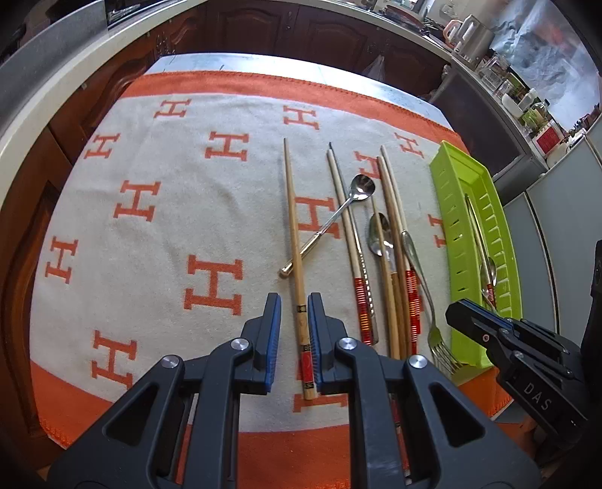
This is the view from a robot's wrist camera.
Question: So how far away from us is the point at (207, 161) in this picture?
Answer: The image puts the point at (207, 161) at a depth of 21.8 cm.

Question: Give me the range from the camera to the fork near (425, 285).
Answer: The depth of the fork near (425, 285) is 20.2 cm.

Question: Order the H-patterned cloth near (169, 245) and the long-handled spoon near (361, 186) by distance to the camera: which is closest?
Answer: Between the H-patterned cloth near (169, 245) and the long-handled spoon near (361, 186), the one more in the foreground is the H-patterned cloth.

